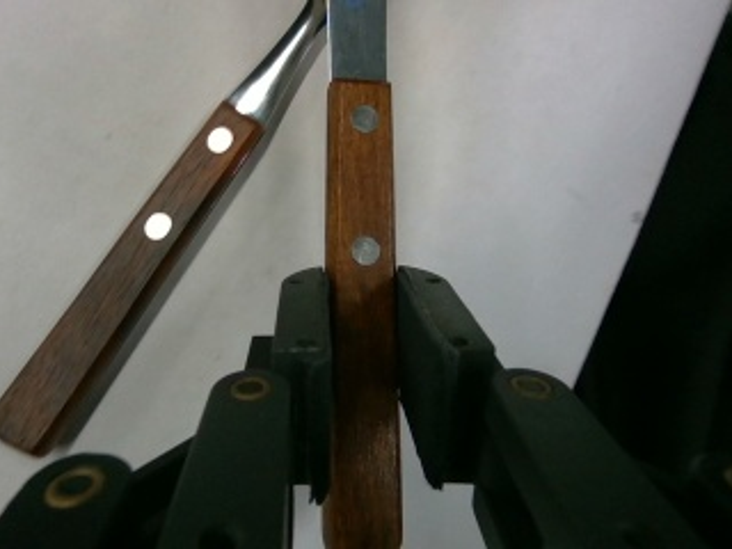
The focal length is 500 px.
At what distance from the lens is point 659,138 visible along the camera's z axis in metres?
0.156

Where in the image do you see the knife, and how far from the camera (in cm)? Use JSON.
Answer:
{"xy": [362, 229], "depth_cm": 8.8}

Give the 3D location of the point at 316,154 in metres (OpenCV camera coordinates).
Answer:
(-0.014, -0.033, 0.137)

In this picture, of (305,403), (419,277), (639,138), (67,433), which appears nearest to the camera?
(305,403)

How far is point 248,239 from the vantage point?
131 millimetres

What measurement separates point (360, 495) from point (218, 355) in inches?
2.27

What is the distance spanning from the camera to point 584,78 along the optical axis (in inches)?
6.08

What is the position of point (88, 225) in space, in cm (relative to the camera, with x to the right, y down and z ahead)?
(-7.3, -1.3, 12.4)

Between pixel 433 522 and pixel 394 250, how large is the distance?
81 millimetres

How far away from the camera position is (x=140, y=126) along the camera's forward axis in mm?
129

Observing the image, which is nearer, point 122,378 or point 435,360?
point 435,360

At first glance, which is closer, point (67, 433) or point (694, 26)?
point (67, 433)

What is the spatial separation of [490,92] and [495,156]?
1.9cm

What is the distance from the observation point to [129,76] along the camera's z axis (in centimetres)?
13.0

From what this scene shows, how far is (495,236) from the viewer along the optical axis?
143 mm

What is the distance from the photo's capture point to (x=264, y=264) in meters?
0.131

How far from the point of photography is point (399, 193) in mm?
140

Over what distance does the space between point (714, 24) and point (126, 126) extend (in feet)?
0.592
